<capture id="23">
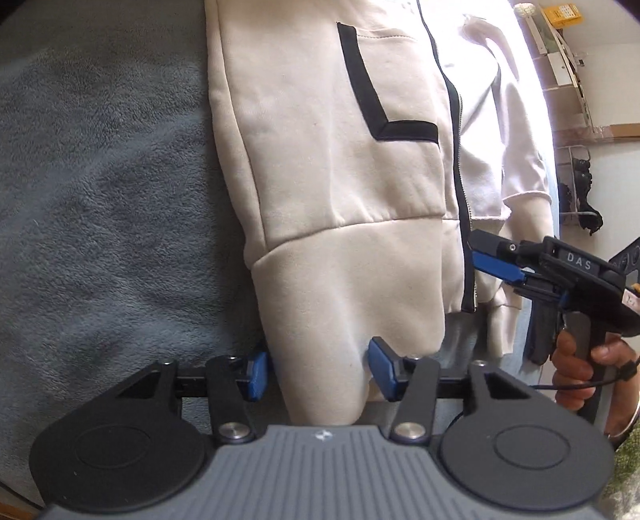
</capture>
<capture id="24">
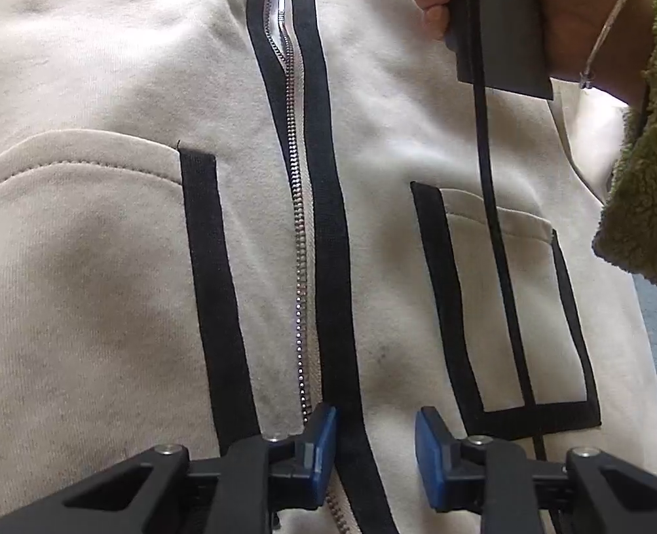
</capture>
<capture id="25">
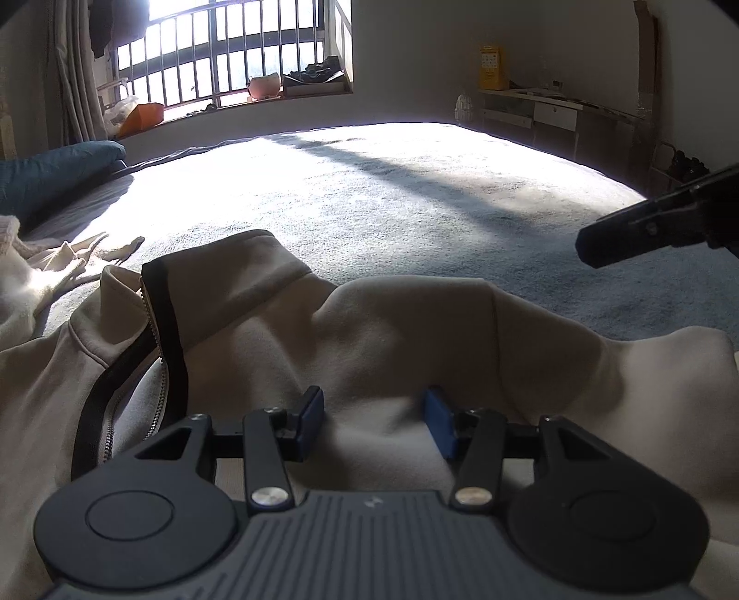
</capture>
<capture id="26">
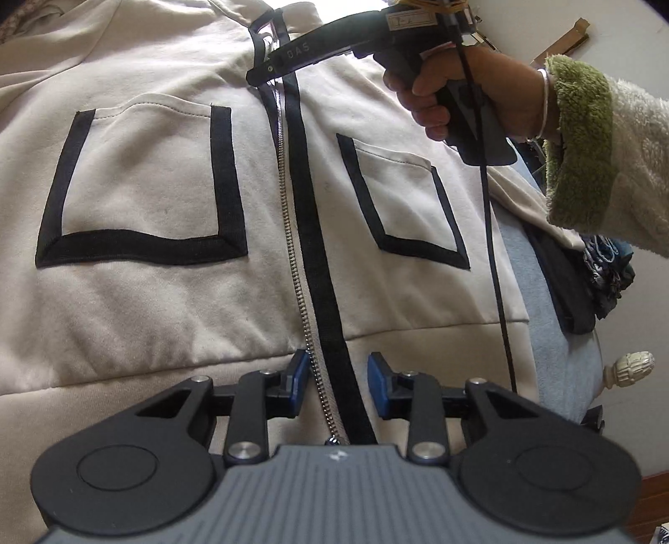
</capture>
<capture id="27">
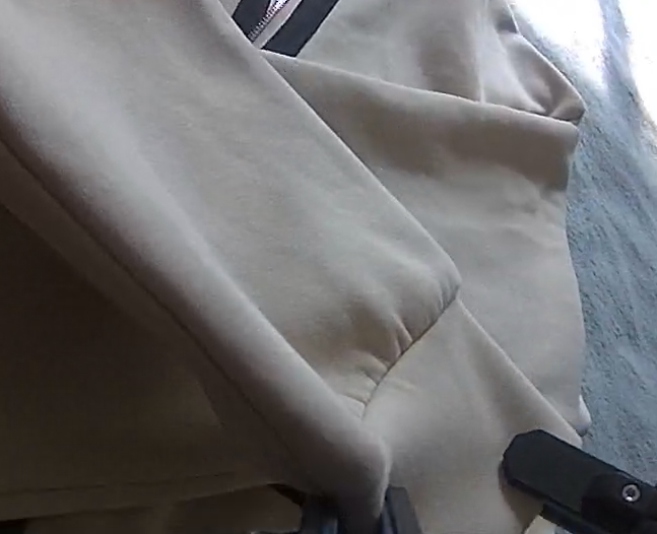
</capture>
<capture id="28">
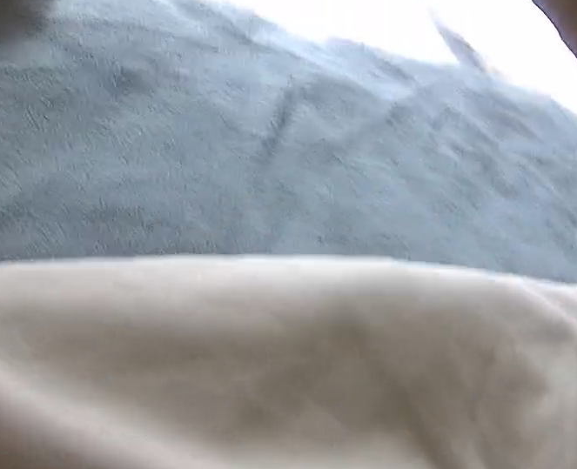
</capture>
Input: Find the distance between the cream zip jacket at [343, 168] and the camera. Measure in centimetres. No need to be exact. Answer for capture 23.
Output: 14
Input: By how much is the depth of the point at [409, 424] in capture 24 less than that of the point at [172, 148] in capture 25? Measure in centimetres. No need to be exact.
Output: 127
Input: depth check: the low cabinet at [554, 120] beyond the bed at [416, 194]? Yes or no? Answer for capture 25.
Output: yes
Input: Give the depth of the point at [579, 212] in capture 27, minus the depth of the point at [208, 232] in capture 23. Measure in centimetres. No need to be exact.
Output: 37
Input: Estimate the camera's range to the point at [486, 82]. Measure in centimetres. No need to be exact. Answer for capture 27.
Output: 43
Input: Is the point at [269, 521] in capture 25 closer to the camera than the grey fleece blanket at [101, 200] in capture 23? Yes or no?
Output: yes
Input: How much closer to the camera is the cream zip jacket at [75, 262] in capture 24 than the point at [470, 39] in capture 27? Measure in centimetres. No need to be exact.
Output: 29
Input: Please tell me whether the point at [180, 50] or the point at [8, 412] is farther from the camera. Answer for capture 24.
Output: point at [180, 50]
